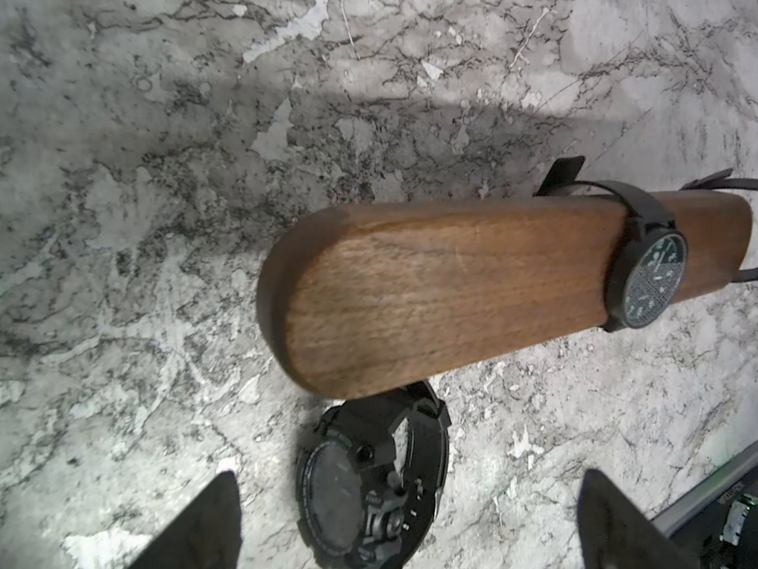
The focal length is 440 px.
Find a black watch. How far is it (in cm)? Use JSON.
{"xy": [369, 510], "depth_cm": 15.3}
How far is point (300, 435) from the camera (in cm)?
18.8
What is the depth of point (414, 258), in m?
0.115
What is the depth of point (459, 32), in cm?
22.9
